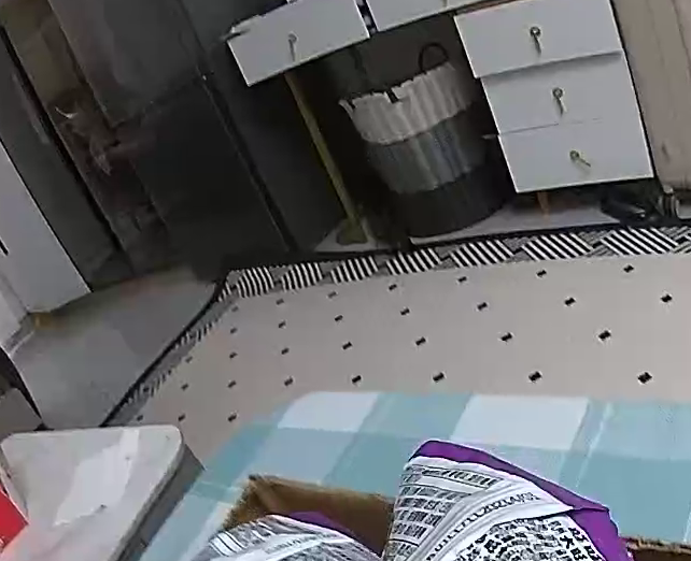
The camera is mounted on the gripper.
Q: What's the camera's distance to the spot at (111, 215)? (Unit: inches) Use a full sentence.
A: The z-distance from the camera to the spot at (111, 215) is 109.4 in.
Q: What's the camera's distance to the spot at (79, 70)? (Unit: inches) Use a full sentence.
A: The z-distance from the camera to the spot at (79, 70) is 91.4 in.
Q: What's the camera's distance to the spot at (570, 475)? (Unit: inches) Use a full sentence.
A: The z-distance from the camera to the spot at (570, 475) is 12.6 in.
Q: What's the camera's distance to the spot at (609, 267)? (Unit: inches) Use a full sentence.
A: The z-distance from the camera to the spot at (609, 267) is 54.7 in.
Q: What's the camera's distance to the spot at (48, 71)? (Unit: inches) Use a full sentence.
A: The z-distance from the camera to the spot at (48, 71) is 95.1 in.
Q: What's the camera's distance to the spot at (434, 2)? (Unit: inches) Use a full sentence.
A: The z-distance from the camera to the spot at (434, 2) is 59.6 in.
